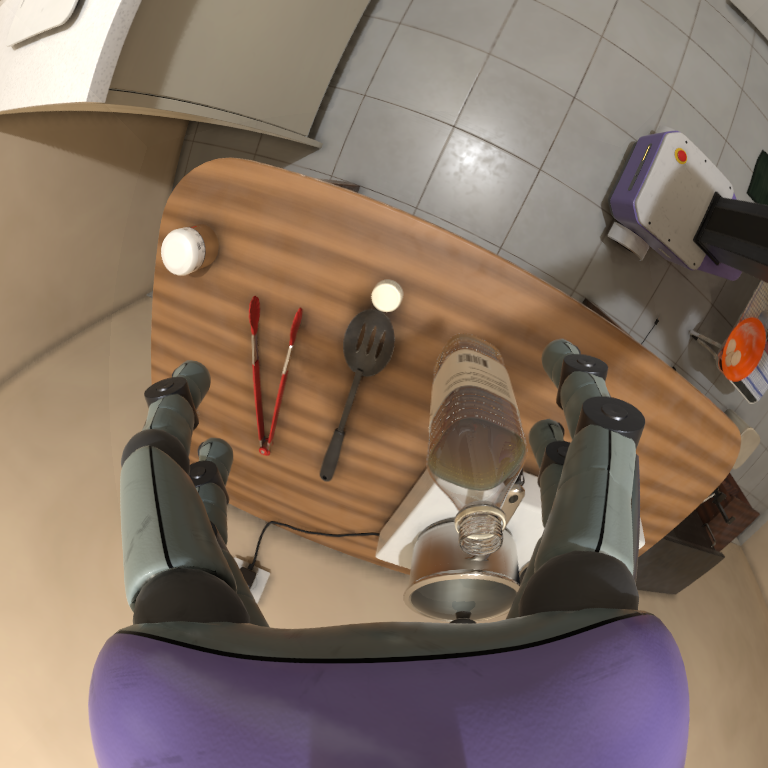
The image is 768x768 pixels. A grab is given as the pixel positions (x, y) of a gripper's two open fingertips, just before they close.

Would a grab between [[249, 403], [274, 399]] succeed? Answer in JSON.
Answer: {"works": true}

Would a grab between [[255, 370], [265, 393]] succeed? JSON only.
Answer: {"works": false, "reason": "finger_hits_object"}

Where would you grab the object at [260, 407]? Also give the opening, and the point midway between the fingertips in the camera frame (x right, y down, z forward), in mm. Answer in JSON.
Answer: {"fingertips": [[246, 381], [275, 387]], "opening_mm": 51, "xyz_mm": [-188, 0, 512]}

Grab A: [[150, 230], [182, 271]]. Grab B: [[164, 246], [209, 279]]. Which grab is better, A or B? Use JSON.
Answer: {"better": "B", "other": "slips"}

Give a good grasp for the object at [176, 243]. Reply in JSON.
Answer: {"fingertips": [[183, 220], [198, 277]]}

